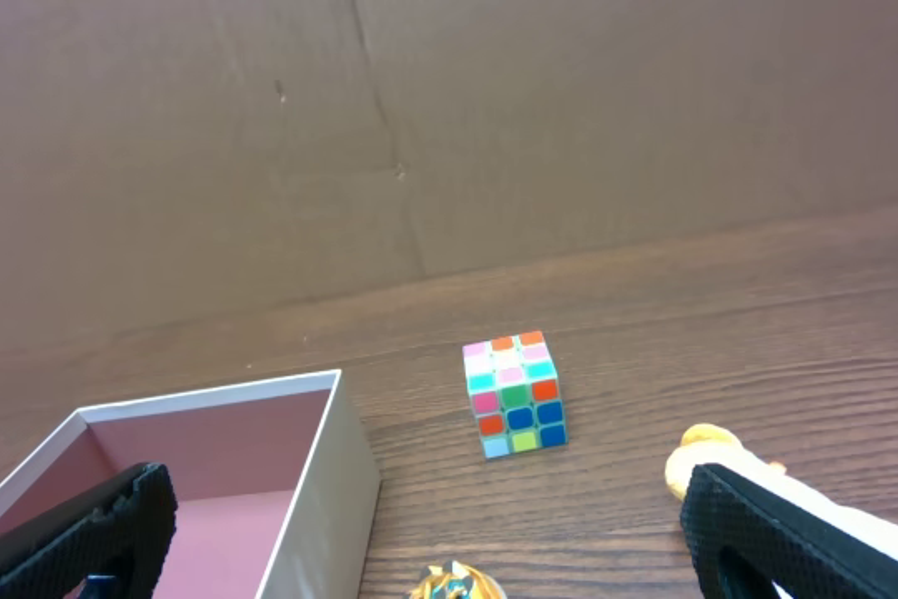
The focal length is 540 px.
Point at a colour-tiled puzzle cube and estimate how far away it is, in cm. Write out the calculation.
Position in the image: (513, 376)
Edge pixels: (503, 339), (525, 450)
Size in pixels = sqrt((525 - 503)^2 + (450 - 339)^2) = 113 px
Actual size ≈ 7.5 cm
Distance from the camera = focal length * actual size / size in pixels = 540 * 7.5 / 113 = 35.8 cm
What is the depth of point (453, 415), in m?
0.410
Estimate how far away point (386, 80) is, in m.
0.539
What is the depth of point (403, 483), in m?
0.357
